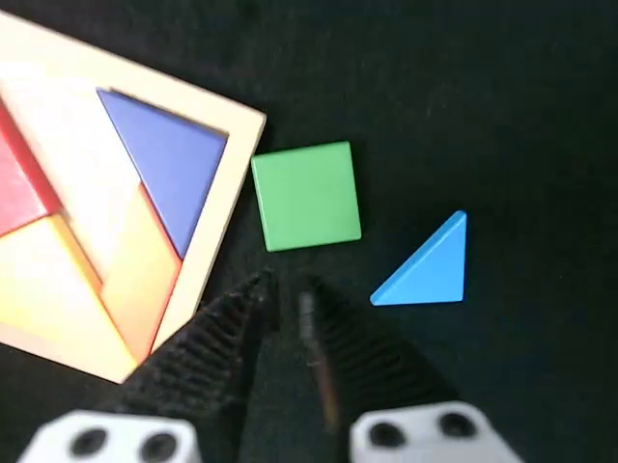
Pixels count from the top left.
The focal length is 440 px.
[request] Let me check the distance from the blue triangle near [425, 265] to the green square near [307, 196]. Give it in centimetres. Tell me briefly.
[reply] Straight line: 5 centimeters.
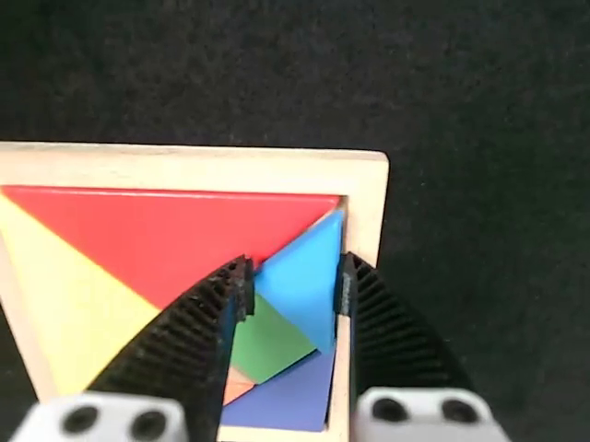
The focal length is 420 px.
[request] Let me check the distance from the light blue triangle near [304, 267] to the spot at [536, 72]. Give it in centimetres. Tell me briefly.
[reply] Straight line: 8 centimeters.
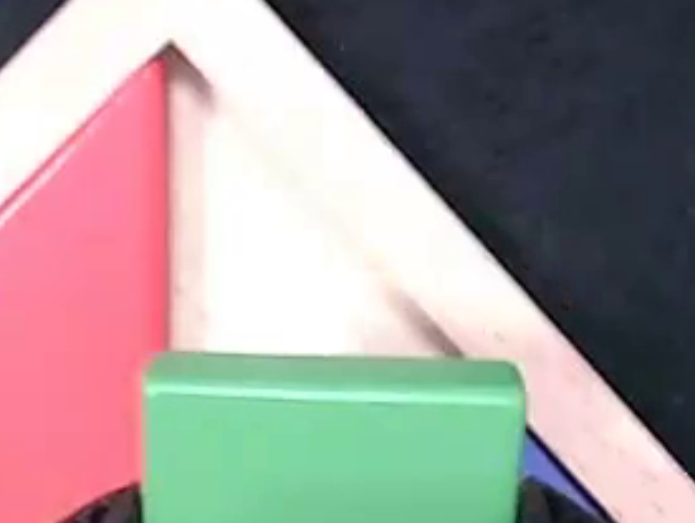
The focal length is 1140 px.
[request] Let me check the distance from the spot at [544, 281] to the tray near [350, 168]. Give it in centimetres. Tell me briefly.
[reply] Straight line: 3 centimeters.
